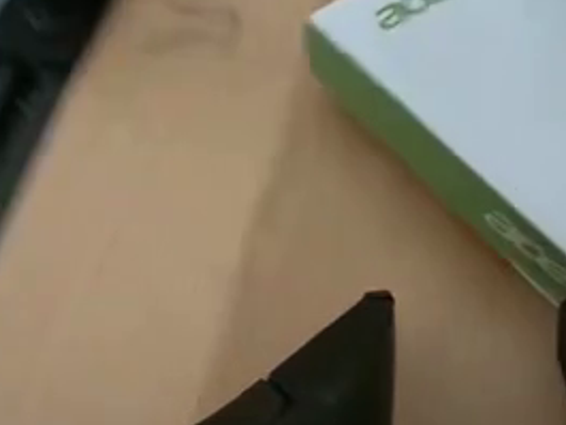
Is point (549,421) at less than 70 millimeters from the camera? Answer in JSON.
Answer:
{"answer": false}
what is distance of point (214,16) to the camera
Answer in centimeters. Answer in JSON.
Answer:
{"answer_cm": 16.3}
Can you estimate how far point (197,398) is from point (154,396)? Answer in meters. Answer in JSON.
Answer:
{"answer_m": 0.007}
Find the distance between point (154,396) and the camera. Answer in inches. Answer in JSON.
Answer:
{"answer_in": 4.9}
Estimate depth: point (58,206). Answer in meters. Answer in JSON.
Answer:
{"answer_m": 0.143}
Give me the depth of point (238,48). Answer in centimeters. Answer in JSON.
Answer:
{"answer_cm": 15.8}
